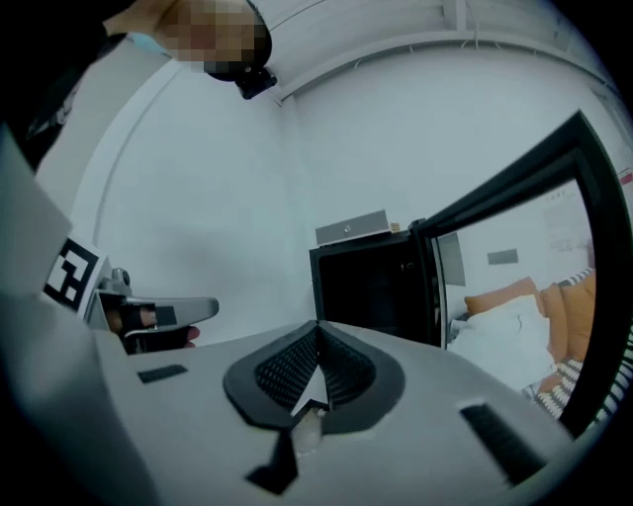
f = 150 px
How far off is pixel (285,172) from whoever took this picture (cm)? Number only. 104.8
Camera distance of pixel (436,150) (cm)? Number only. 60.7
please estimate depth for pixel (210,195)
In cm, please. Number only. 54.8
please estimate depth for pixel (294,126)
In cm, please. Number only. 108.8
